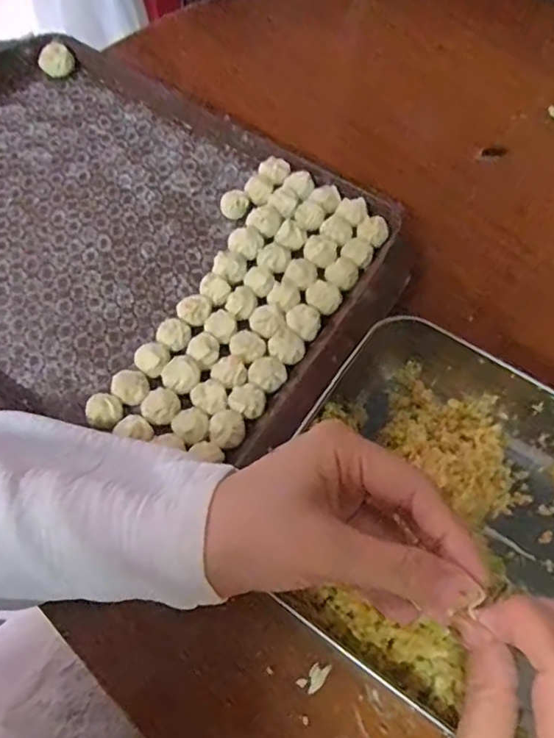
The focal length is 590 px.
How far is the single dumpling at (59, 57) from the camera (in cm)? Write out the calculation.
Edges: (43, 47), (70, 74)
True span ≈ 3.5 cm
Span in pixels = √((70 - 43)² + (74 - 47)²) = 38 px
Distance from the camera = focal length · true span / span in pixels = 590 · 3.5 / 38 = 54.3 cm
